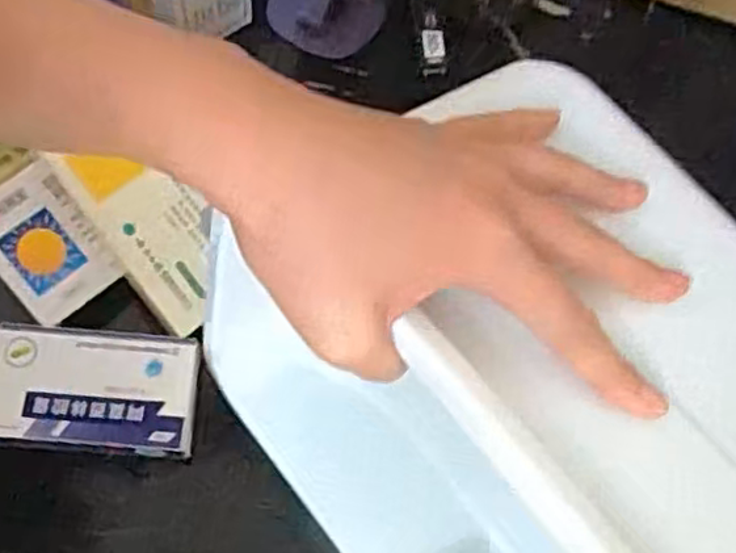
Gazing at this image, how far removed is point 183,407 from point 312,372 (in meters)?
0.081

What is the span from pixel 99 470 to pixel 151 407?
0.185 m

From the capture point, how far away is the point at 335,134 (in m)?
0.269

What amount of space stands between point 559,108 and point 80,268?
302 mm

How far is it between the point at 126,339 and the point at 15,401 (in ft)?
0.234

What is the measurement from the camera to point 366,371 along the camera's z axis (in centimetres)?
28.2

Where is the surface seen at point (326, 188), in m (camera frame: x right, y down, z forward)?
(-0.013, -0.028, 0.263)

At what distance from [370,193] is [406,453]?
0.870 ft

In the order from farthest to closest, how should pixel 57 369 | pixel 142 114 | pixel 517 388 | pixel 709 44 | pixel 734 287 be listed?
pixel 709 44 > pixel 57 369 > pixel 734 287 > pixel 517 388 > pixel 142 114

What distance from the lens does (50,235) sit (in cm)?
49.3

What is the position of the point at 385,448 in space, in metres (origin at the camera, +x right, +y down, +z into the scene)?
(0.010, 0.103, 0.497)

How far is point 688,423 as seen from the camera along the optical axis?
304 mm

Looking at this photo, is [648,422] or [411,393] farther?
[411,393]

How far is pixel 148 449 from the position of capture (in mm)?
473

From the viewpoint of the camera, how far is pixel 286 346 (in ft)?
1.664

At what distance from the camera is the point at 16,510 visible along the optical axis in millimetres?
596

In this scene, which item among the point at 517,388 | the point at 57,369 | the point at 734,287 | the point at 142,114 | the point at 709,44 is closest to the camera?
the point at 142,114

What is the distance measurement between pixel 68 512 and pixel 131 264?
230 millimetres

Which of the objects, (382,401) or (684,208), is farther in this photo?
(382,401)

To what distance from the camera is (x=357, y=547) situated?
0.475 m

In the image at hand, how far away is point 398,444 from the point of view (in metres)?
0.498

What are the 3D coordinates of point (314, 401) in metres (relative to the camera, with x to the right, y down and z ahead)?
(-0.033, 0.076, 0.503)
